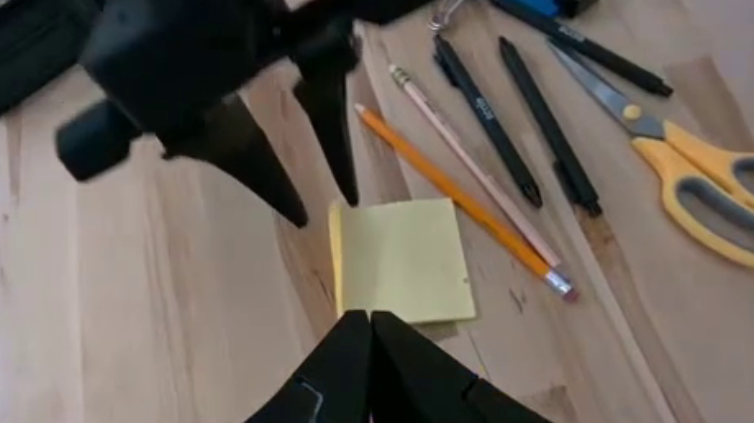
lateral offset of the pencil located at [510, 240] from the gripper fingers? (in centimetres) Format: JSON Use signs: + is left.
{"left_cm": -9.5}
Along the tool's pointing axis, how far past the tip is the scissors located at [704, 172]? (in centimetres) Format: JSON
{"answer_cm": 20.8}
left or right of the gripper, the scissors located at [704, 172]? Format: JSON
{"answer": "right"}
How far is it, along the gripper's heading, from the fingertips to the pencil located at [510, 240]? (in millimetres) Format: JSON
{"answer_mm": 196}
